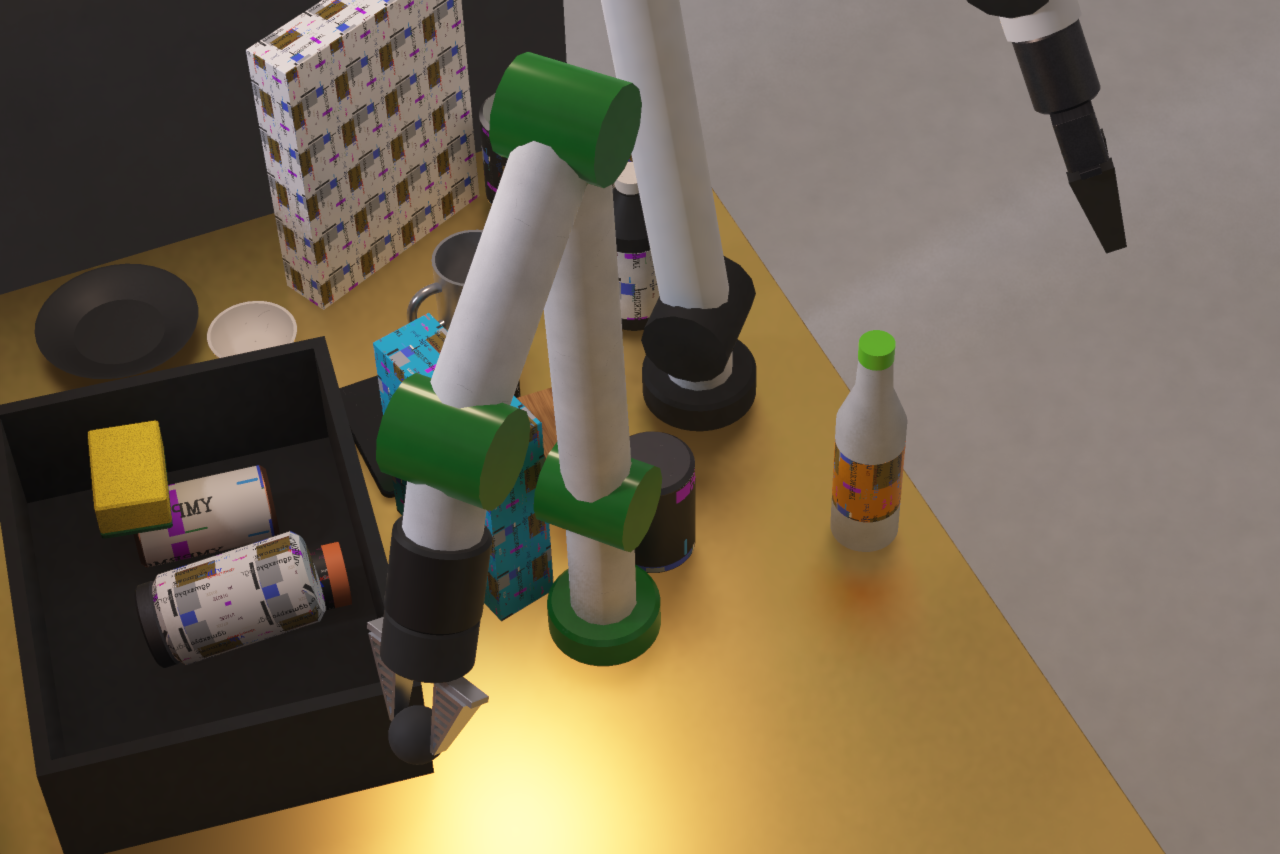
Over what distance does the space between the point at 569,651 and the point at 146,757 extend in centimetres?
37.5

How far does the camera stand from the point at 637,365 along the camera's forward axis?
91.99 inches

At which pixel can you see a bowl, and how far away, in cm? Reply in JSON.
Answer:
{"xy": [250, 328], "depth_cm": 236.9}

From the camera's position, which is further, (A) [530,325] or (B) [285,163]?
(B) [285,163]

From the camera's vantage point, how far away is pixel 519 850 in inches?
77.89

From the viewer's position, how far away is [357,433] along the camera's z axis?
227.4cm

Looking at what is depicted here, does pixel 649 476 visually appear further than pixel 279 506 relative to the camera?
No

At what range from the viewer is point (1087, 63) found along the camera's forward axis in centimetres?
194.1

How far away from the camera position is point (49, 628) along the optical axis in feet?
7.007

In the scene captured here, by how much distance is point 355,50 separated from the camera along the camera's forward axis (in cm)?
223.6

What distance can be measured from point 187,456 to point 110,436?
0.383 ft

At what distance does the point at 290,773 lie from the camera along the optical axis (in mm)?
1977

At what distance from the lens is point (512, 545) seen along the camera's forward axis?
6.807ft

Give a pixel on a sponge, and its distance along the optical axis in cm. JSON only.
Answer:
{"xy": [129, 479], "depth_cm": 210.8}

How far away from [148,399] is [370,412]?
21.4 centimetres

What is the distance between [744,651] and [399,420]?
54.2cm

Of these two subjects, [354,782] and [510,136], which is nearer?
[510,136]

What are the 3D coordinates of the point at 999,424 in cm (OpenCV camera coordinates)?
(49.1, -0.3, 339.3)

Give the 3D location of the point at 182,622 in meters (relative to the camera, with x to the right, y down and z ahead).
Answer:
(-0.364, 0.156, 1.979)
